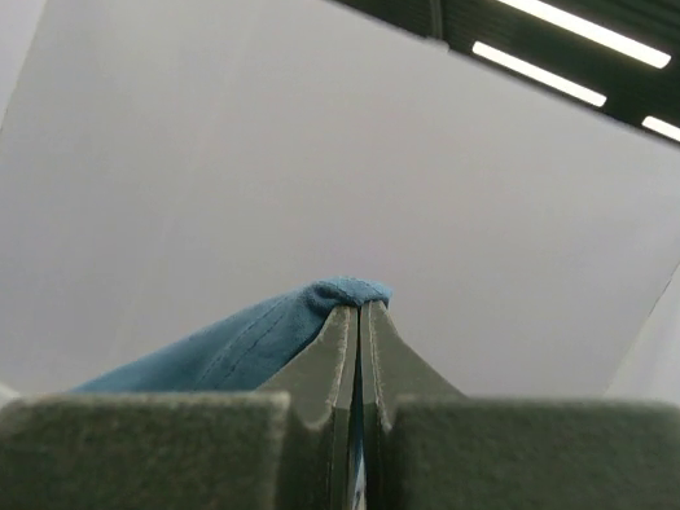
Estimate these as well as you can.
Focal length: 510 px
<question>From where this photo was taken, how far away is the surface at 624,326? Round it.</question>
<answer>Somewhere near 81 cm.</answer>
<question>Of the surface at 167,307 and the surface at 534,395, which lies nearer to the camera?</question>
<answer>That's the surface at 534,395.</answer>
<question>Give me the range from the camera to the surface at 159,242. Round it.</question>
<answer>Maybe 97 cm.</answer>
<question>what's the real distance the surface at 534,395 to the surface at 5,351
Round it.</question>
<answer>Just about 102 cm.</answer>
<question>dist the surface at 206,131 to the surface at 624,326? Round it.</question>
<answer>About 79 cm.</answer>
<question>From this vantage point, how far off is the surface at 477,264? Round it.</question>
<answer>Around 85 cm.</answer>
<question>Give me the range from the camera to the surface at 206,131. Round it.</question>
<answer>Looks like 92 cm.</answer>
